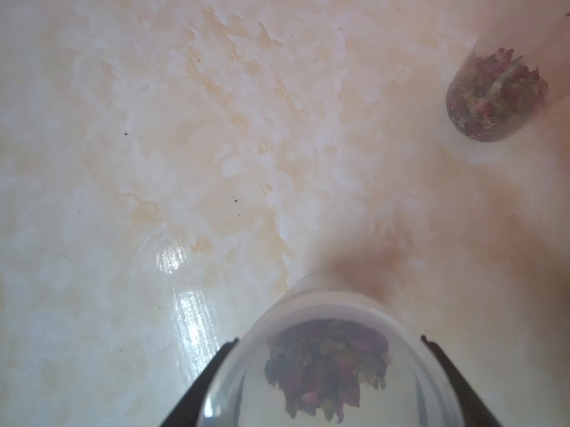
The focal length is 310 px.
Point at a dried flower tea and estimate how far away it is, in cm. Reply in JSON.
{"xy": [496, 94], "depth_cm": 17.8}
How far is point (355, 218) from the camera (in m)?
0.21
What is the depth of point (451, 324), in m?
0.20
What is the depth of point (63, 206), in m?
0.23
